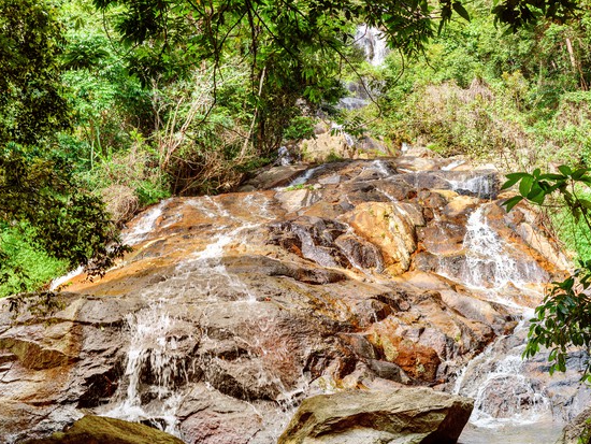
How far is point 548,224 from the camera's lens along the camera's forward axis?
55.9 feet

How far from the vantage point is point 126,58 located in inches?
196

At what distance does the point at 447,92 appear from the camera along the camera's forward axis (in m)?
24.9

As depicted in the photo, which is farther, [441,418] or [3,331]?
[3,331]

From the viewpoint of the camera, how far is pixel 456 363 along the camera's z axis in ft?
38.0

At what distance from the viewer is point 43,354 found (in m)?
10.1

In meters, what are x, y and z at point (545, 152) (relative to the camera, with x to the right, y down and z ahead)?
(8.11, -2.27, 19.17)

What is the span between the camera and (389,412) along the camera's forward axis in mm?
8079

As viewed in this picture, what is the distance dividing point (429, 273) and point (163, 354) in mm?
7527

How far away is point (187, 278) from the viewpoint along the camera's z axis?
12557 millimetres

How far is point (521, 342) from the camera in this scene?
11732mm

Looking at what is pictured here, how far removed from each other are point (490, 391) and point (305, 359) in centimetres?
343

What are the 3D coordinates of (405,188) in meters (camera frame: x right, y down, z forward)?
(3.65, -1.10, 19.69)

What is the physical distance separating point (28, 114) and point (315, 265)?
31.8ft

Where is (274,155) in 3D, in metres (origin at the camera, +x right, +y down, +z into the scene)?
(-0.87, -2.80, 25.13)

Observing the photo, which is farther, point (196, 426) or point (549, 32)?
point (549, 32)

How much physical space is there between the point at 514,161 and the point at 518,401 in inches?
461

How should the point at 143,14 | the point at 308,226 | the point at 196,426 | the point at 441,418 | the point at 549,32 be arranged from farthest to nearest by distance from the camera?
the point at 549,32 → the point at 308,226 → the point at 196,426 → the point at 441,418 → the point at 143,14

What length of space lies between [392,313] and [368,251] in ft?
11.3

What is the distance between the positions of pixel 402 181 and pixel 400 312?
840 cm

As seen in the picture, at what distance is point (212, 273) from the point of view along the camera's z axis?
42.0ft

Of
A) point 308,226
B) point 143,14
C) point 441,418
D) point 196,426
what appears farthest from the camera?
point 308,226

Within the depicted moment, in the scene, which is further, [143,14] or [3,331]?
[3,331]
